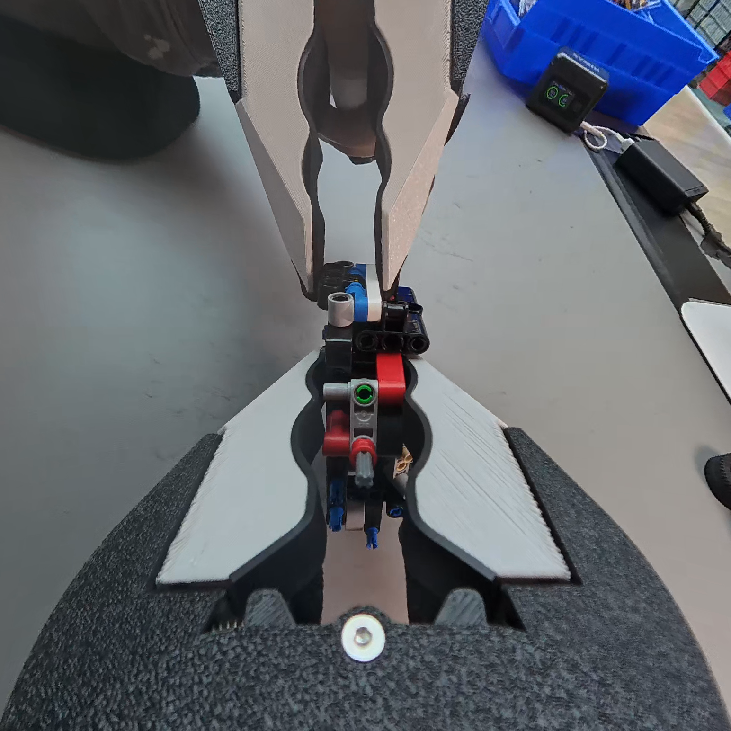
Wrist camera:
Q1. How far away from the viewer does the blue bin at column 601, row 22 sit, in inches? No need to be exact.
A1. ~19 inches

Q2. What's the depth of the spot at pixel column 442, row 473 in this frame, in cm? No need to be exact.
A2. ~8 centimetres

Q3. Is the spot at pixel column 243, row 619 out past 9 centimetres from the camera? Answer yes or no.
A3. No

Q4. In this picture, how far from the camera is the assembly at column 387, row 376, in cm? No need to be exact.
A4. ~11 centimetres

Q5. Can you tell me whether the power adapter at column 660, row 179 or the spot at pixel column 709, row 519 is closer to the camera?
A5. The spot at pixel column 709, row 519

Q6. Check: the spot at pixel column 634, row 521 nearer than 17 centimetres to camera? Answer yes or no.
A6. No

